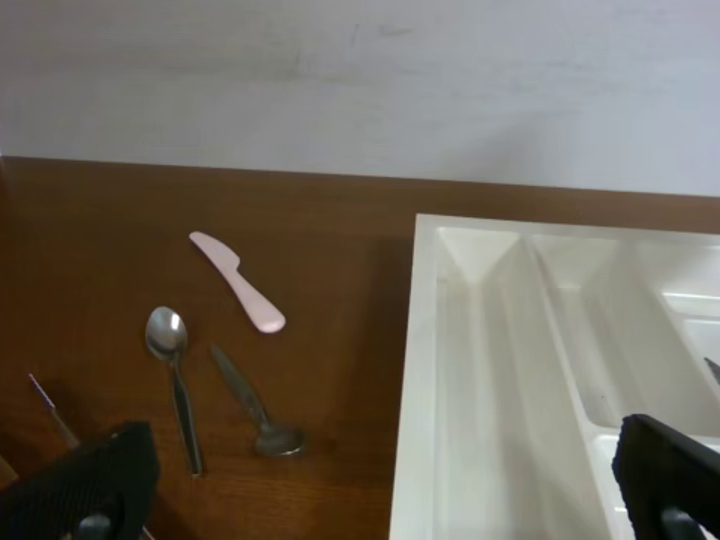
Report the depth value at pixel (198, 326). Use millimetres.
382
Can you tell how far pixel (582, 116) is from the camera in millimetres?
560
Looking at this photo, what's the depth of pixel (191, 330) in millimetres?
377
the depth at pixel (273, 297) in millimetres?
412
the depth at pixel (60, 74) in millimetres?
617
